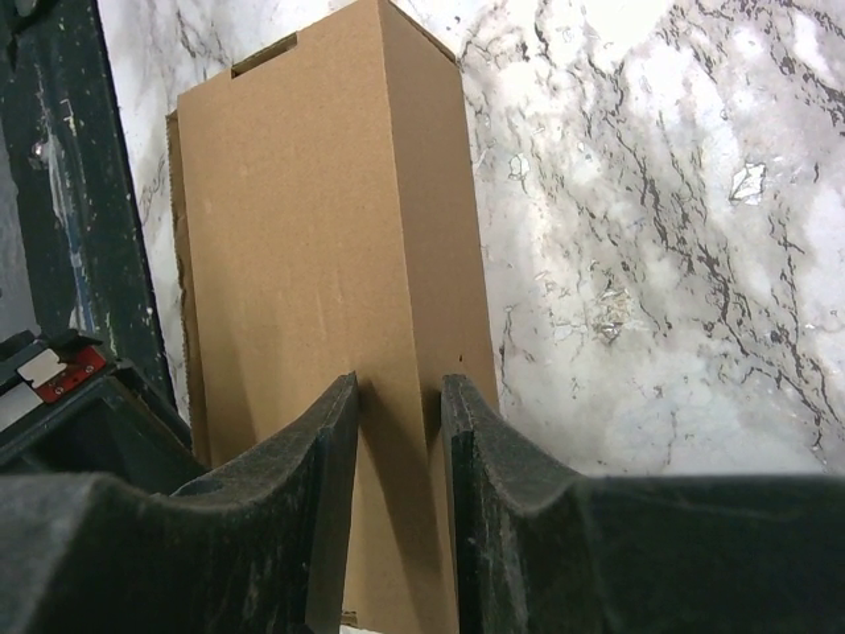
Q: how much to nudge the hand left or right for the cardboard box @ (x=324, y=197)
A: 1in left.
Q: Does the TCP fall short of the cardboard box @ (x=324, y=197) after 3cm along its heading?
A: Yes.
